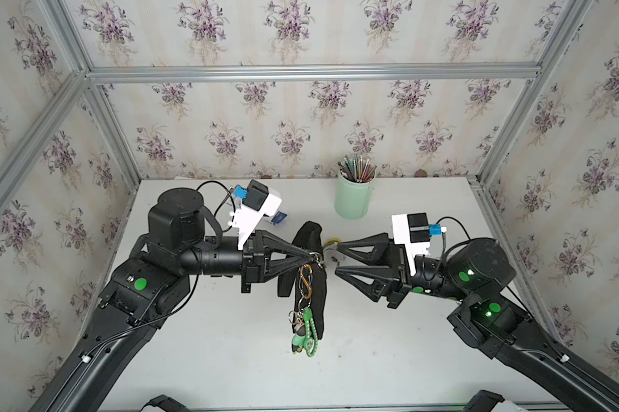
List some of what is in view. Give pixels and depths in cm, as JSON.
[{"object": "coloured pencils bunch", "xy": [358, 169], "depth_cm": 107.3}, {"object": "aluminium frame profile", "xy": [439, 68], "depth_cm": 96.4}, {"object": "green pencil cup", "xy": [352, 202], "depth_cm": 111.8}]
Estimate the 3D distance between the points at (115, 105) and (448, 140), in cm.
102.4
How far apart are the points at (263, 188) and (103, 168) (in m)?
0.81
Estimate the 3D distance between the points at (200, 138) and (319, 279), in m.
0.77
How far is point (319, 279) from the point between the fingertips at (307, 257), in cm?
4.2
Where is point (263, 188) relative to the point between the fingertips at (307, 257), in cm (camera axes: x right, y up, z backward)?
-6.2, 10.1, 5.8
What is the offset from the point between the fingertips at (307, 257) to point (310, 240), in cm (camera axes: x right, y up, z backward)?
0.9, 1.2, -17.1
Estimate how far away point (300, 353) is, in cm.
61.9
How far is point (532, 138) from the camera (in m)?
1.05
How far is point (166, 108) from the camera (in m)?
1.08
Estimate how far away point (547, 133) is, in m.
0.99
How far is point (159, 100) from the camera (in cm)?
106.0
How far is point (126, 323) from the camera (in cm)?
42.2
